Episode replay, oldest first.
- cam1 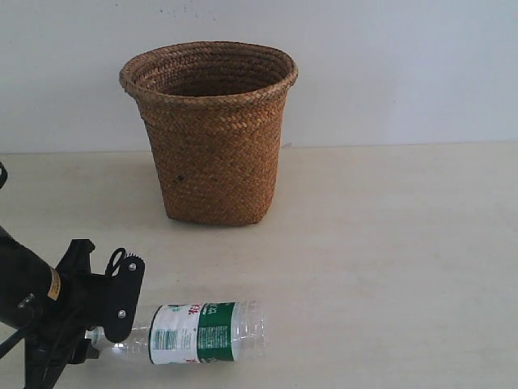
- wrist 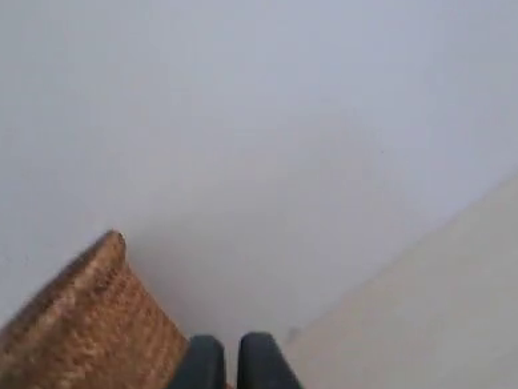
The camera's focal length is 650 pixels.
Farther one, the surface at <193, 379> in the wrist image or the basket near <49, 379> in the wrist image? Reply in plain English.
the basket near <49, 379> in the wrist image
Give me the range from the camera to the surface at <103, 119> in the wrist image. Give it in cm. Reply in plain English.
Somewhere near 64.3 centimeters.
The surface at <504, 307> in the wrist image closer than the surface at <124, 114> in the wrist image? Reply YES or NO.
YES
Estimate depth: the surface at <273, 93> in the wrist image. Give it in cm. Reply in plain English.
That's 64.0 centimeters.
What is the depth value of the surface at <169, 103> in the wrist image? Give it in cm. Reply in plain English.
The surface at <169, 103> in the wrist image sits about 64.0 centimeters away.
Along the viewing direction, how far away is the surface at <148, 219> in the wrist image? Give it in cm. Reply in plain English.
The camera is 68.6 centimeters from the surface at <148, 219> in the wrist image.
